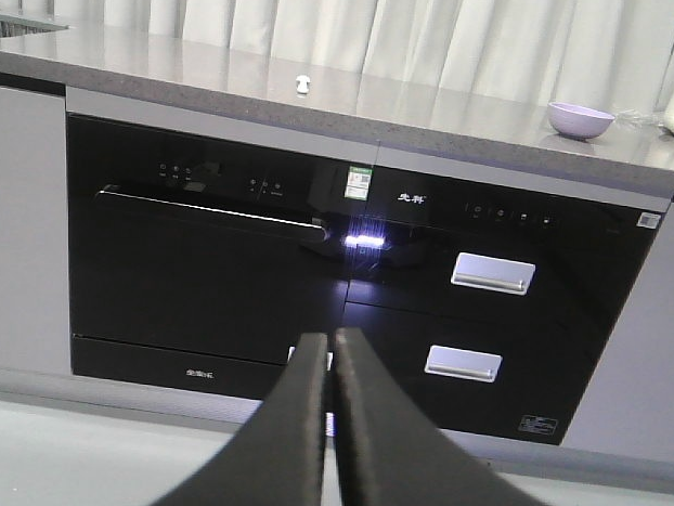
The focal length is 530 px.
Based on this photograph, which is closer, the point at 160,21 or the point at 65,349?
the point at 65,349

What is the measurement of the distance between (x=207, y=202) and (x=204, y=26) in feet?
2.322

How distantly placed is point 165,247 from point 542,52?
1.169 meters

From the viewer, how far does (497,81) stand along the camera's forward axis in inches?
61.75

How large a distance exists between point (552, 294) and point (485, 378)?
25.1cm

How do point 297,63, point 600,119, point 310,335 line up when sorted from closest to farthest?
point 310,335 < point 600,119 < point 297,63

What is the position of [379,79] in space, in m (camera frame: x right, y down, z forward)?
(0.119, -0.482, 1.488)

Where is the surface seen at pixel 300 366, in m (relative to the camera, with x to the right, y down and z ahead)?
(-0.007, 0.021, 0.100)

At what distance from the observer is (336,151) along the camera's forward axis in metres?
1.016

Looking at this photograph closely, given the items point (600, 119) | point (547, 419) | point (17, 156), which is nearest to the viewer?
point (17, 156)

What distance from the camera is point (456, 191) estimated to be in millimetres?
1054

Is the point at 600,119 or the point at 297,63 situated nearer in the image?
the point at 600,119

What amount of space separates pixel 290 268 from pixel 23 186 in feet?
1.778

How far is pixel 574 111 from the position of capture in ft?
3.904

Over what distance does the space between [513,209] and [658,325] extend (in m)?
0.433

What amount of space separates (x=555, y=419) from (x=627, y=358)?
0.731ft

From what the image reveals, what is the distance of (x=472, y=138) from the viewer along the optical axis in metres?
0.991

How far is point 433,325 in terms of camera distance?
1.193 metres

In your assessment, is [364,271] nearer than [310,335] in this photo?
No

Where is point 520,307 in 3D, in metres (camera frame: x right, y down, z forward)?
(0.391, 0.115, 1.171)

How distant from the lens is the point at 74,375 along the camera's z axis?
4.096 ft

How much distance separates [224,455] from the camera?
2.82 inches

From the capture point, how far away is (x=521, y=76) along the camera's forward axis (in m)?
1.553
